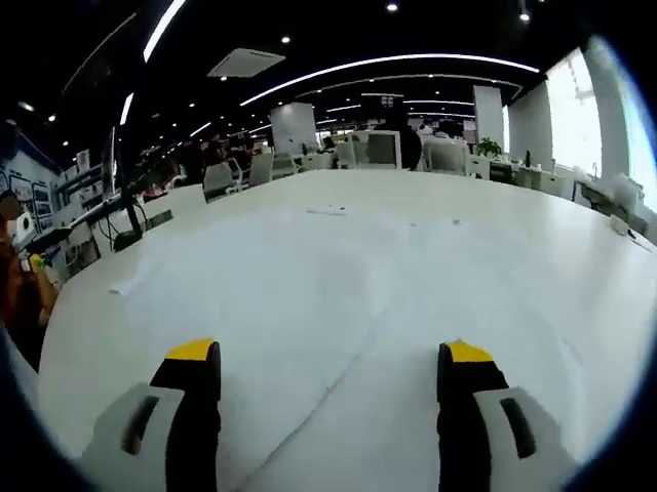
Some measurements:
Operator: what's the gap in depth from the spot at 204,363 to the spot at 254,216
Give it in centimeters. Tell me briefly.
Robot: That's about 33.5 cm.
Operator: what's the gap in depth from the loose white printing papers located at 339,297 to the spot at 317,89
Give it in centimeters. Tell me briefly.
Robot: That's about 449.3 cm.
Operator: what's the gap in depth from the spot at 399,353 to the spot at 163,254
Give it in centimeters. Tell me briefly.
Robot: That's about 17.9 cm.
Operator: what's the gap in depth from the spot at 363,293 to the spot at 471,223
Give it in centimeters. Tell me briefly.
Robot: That's about 10.1 cm.
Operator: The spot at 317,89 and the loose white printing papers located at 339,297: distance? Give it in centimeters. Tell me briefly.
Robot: About 625.1 cm, straight-line.
